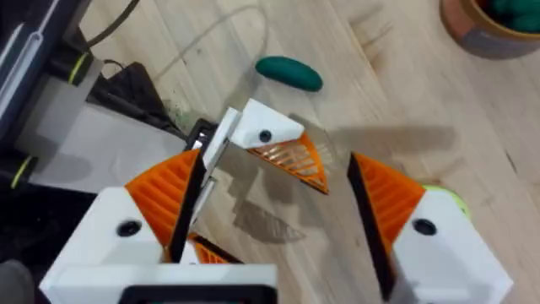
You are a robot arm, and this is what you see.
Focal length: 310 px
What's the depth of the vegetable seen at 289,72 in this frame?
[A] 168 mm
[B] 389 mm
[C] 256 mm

[B] 389 mm

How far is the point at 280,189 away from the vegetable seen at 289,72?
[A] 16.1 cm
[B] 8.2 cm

[A] 16.1 cm

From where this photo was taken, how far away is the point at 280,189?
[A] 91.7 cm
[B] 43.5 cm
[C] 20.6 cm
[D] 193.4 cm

[B] 43.5 cm

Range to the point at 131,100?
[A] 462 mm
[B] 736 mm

[A] 462 mm

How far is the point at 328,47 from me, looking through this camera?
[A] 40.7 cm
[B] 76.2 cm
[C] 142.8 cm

[A] 40.7 cm

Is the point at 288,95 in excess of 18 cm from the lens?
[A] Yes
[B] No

[A] Yes

